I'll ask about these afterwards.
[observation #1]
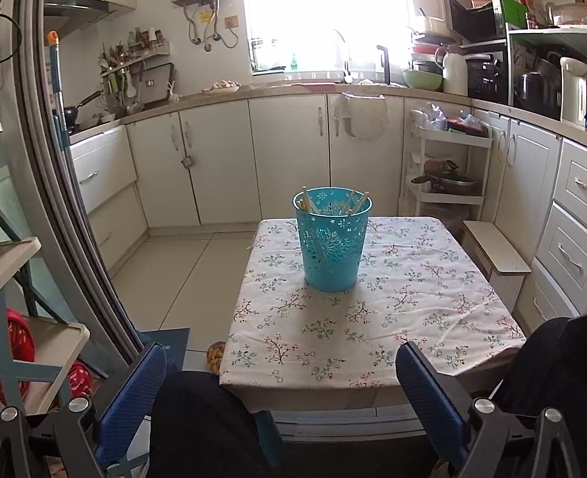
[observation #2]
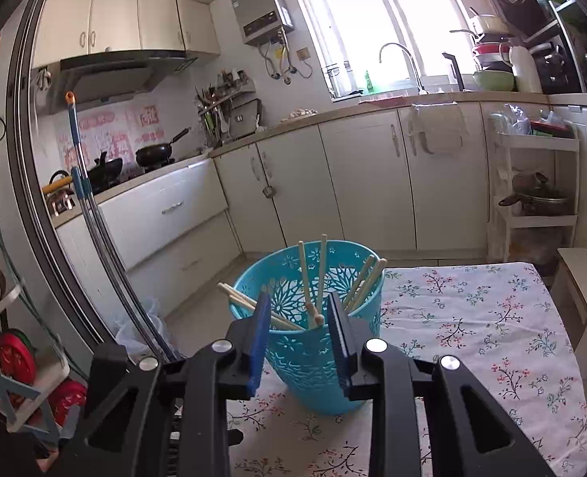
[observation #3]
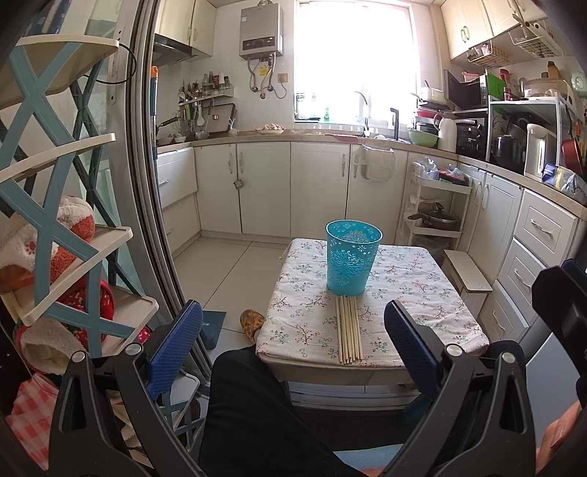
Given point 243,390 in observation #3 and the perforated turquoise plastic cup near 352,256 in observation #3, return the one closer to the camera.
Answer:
Point 243,390 in observation #3.
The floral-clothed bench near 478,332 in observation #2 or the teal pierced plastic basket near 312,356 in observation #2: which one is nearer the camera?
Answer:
The teal pierced plastic basket.
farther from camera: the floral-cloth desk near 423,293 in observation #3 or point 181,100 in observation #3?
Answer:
Point 181,100 in observation #3.
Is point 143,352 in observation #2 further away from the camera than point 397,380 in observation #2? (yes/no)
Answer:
Yes.
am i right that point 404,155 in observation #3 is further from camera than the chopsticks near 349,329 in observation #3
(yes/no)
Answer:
Yes.
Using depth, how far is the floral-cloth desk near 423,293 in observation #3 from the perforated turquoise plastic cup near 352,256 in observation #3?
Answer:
Approx. 0.25 metres.
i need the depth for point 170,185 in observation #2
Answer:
Approx. 1.13 metres.
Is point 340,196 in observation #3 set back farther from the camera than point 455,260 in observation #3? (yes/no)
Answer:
Yes.
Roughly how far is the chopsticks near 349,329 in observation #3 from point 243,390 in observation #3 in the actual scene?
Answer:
Approx. 0.24 metres.
